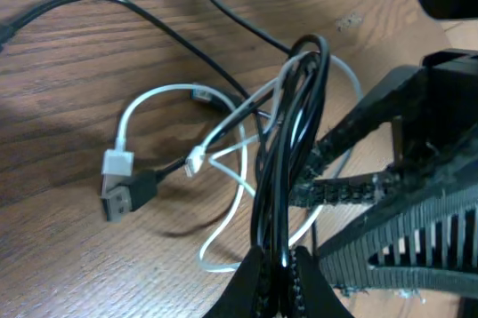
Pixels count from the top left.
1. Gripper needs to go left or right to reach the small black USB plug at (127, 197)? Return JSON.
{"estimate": "left"}
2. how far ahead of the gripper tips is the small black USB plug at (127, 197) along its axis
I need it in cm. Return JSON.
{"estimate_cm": 6.1}
